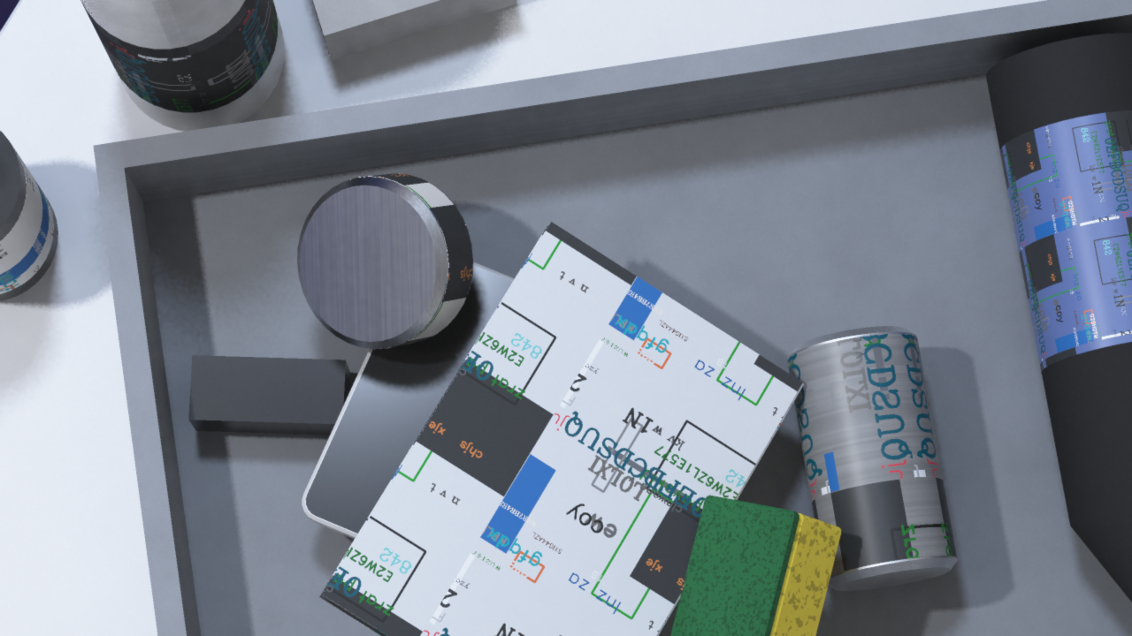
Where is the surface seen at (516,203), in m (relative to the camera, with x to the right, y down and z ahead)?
(-0.025, -0.059, 1.778)

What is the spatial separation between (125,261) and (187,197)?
0.090 m

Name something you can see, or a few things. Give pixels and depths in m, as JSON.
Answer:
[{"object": "block", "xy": [267, 394], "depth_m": 1.725}]

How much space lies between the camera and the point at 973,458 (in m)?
1.749

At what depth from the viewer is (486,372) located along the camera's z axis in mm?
1667

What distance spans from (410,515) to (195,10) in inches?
10.27

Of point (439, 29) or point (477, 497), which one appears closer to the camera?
point (477, 497)

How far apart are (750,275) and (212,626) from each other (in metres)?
0.327

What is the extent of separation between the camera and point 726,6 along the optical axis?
1802 millimetres

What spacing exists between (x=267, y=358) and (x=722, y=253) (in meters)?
0.240

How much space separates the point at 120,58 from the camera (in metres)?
1.685

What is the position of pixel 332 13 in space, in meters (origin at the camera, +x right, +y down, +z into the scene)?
(-0.119, -0.155, 1.755)

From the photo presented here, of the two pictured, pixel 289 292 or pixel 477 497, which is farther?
pixel 289 292

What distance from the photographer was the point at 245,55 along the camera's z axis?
1.703m

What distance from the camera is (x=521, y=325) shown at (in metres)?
1.676

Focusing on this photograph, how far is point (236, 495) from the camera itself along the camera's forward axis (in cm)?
174.8

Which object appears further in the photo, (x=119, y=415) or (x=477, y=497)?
(x=119, y=415)

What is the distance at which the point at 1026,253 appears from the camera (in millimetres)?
1714
